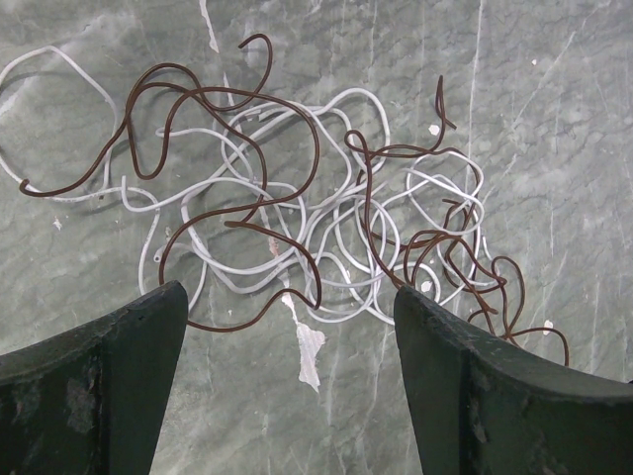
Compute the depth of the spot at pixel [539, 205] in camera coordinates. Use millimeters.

293 millimeters

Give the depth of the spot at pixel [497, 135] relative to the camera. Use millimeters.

279 millimeters

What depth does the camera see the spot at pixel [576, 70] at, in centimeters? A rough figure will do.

31 centimeters

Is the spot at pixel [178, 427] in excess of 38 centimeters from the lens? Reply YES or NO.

NO

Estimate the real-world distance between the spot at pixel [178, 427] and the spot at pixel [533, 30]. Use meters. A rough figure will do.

0.33 meters

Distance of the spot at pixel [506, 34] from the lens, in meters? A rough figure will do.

0.28 meters

